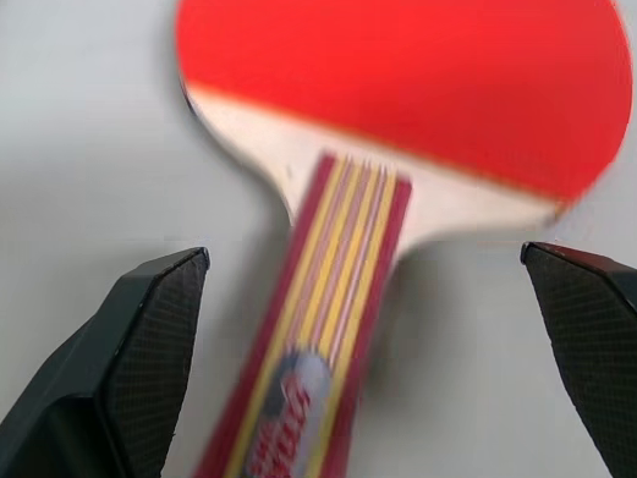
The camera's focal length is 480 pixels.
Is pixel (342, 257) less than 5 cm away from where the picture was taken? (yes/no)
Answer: No
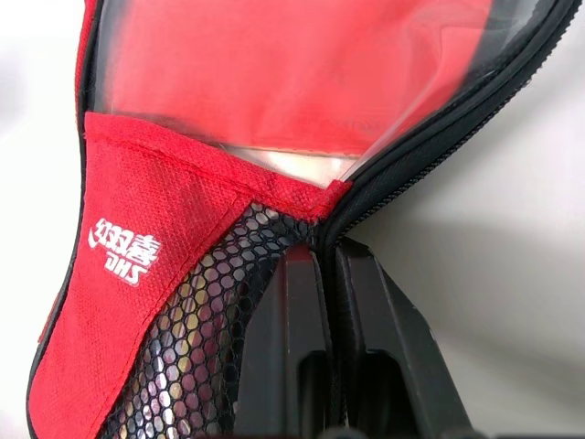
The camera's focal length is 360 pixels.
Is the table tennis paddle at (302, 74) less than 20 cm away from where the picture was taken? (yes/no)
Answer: Yes
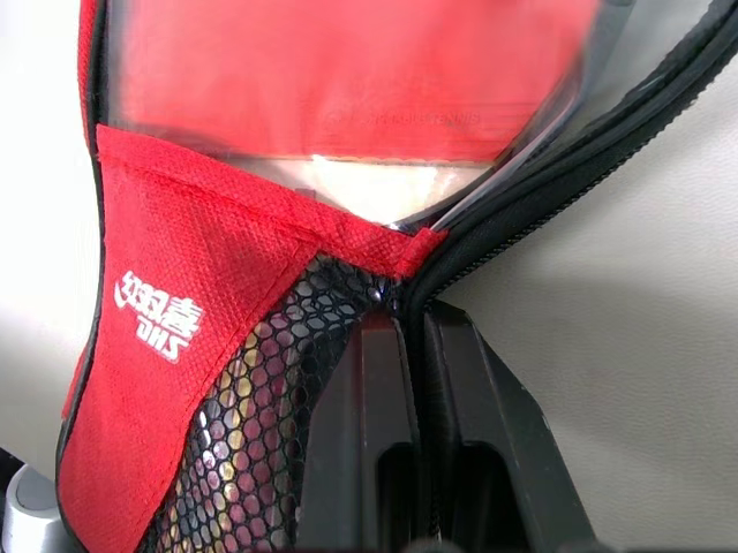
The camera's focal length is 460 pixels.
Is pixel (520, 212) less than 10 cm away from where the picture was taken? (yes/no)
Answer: Yes
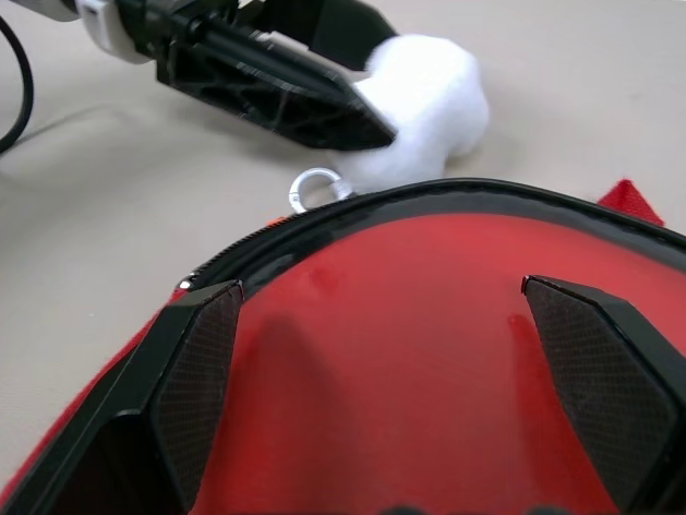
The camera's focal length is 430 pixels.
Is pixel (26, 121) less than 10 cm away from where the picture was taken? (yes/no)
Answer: No
